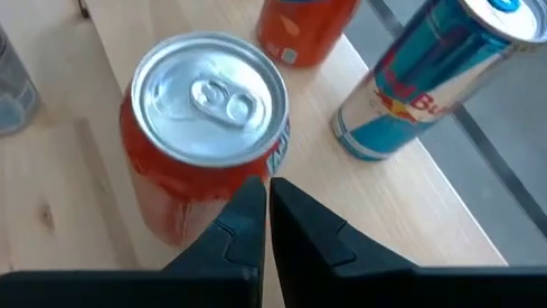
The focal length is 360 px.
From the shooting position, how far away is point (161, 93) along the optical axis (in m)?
0.114

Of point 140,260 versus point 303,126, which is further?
point 303,126

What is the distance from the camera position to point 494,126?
1.584 meters

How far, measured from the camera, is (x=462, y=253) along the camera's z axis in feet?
0.875

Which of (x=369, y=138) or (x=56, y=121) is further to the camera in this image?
(x=56, y=121)

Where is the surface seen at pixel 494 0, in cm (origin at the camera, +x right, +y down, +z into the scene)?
(9.9, -6.9, 16.7)

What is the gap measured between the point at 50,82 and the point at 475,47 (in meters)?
0.298

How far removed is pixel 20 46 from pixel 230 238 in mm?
322

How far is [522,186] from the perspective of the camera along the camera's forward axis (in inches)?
58.35

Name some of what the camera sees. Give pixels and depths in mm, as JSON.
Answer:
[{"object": "red can", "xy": [205, 137], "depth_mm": 113}]

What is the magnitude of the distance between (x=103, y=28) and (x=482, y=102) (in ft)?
5.596

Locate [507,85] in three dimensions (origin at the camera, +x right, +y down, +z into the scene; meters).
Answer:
(1.043, -0.309, 1.704)

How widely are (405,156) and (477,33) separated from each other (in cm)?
13.5

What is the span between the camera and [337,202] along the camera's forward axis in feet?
0.841

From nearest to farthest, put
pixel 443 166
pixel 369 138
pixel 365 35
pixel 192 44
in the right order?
pixel 192 44, pixel 369 138, pixel 443 166, pixel 365 35

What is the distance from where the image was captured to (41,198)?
0.246 metres

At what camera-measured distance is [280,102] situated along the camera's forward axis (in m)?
0.125

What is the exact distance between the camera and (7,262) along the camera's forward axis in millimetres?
226
